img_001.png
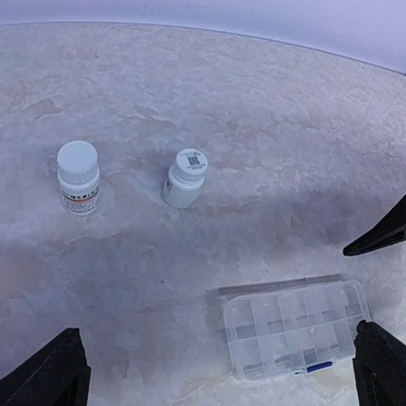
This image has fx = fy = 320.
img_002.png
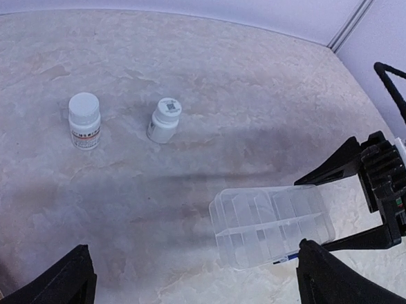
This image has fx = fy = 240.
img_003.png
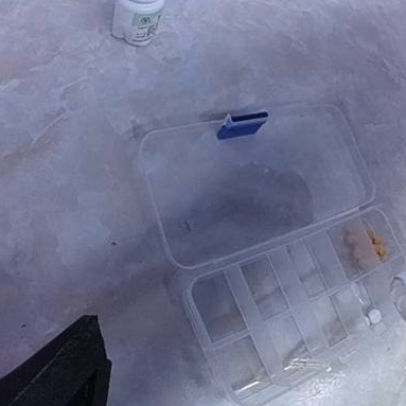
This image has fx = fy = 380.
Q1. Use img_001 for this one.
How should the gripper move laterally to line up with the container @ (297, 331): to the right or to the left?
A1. Right.

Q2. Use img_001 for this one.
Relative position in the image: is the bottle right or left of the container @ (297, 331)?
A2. Left.

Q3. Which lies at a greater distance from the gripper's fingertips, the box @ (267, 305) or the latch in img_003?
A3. The latch.

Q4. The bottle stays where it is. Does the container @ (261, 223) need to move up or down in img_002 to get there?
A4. Up.

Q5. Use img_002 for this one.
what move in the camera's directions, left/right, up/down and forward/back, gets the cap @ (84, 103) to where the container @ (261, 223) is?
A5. Right: 0.153 m, then down: 0.099 m, then back: 0.033 m.

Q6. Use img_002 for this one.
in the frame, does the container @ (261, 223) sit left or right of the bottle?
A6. Right.

